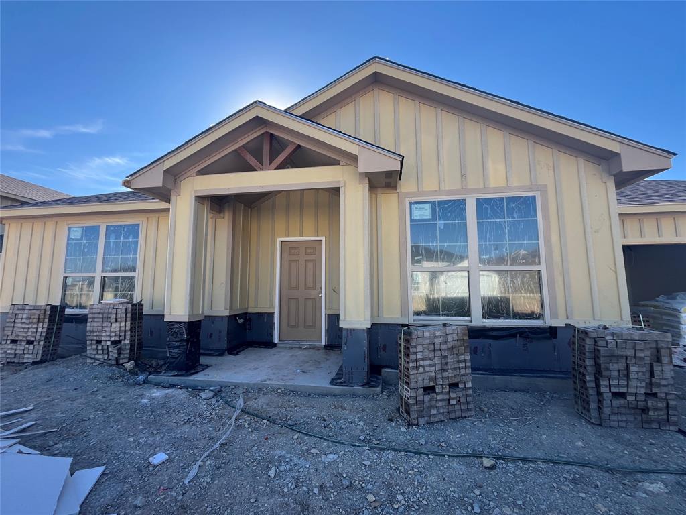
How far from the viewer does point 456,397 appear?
2986mm

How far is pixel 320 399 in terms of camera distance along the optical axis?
11.3 ft

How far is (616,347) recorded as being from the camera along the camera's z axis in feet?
9.34

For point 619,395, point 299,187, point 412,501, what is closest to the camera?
point 412,501

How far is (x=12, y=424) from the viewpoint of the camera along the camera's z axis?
294cm

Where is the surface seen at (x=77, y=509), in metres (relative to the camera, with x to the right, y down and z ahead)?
(-1.69, 1.60, 1.80)

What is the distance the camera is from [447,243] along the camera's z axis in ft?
14.1

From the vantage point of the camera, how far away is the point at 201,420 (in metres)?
3.00

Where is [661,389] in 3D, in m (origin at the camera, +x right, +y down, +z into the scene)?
(3.14, 1.30, 2.78)

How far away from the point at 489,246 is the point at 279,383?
140 inches

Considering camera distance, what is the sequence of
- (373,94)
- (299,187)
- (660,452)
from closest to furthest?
1. (660,452)
2. (299,187)
3. (373,94)

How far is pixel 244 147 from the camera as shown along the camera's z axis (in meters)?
4.49

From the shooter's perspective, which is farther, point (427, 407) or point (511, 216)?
point (511, 216)

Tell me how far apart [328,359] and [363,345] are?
1353 mm

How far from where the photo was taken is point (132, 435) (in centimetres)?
273

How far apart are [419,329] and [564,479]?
1.55 meters

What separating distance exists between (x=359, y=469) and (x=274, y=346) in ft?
12.7

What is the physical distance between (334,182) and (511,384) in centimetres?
365

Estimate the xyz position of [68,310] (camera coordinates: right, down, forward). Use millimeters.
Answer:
(-5874, 1140, 6051)

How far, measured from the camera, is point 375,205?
450cm

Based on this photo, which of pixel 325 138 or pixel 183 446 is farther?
pixel 325 138

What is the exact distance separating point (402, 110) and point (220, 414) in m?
5.08

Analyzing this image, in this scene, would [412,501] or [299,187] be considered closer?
[412,501]
